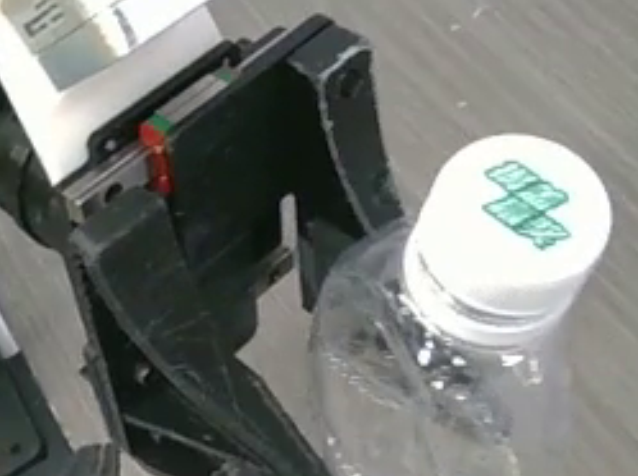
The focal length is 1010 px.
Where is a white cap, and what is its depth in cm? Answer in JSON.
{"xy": [508, 241], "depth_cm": 16.3}
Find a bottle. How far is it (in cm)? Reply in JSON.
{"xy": [439, 374], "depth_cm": 19.9}
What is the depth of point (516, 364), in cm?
18.6
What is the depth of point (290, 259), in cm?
32.1
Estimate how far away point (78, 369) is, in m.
0.575
